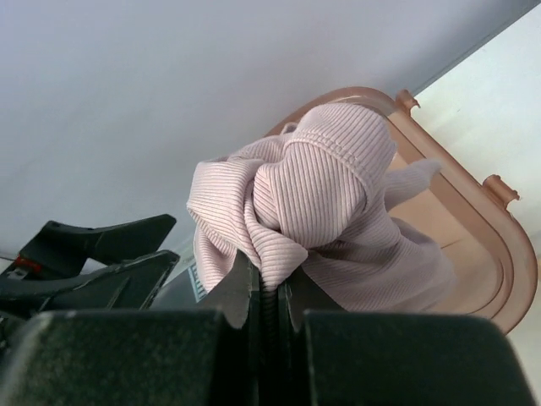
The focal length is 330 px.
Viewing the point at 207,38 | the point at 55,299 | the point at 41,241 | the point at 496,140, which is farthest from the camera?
the point at 496,140

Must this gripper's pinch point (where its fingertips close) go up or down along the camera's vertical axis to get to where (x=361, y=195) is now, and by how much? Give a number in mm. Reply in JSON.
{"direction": "up", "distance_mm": 23}

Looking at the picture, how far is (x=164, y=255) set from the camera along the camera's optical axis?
0.251m

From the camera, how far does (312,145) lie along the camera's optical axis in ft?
0.378

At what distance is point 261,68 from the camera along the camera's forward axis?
489 millimetres

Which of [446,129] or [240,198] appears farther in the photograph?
[446,129]

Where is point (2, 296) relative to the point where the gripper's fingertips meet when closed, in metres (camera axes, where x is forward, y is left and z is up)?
(0.064, 0.174, -0.039)

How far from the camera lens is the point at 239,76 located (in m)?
0.486

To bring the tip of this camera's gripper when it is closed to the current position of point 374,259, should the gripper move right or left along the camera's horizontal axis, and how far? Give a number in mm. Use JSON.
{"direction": "right", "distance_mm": 43}

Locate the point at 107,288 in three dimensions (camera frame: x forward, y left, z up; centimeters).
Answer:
(23.6, 11.9, -5.8)

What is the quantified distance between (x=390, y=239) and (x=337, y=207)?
0.115 ft

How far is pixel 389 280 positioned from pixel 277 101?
45.9 centimetres

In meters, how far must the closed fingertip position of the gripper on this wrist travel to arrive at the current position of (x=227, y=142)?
0.447

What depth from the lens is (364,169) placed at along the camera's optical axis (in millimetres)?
114

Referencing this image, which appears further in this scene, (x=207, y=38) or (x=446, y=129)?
(x=446, y=129)

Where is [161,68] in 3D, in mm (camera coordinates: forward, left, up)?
(433, 149, 182)

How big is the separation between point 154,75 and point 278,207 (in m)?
0.402

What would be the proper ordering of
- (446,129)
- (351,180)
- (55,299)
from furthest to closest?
1. (446,129)
2. (55,299)
3. (351,180)

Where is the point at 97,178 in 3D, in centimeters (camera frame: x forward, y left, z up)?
(52.2, 28.0, 4.4)

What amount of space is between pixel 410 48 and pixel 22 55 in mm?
565

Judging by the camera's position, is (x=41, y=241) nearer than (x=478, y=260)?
Yes

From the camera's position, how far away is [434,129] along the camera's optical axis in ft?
1.801

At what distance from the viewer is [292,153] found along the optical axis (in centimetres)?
11.8

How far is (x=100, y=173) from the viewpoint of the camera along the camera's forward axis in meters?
0.518

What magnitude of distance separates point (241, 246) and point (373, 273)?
0.056 meters

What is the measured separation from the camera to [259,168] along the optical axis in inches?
4.74
